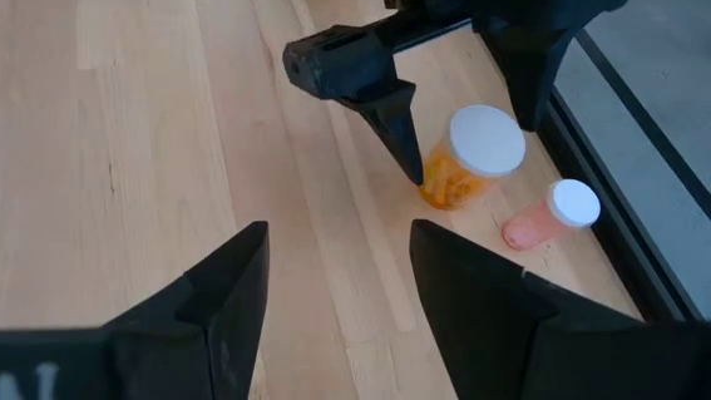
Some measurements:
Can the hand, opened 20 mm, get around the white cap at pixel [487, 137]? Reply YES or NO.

NO

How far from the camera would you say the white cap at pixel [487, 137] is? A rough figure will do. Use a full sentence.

Relative to the camera, the white cap at pixel [487, 137] sits at a depth of 230 mm.

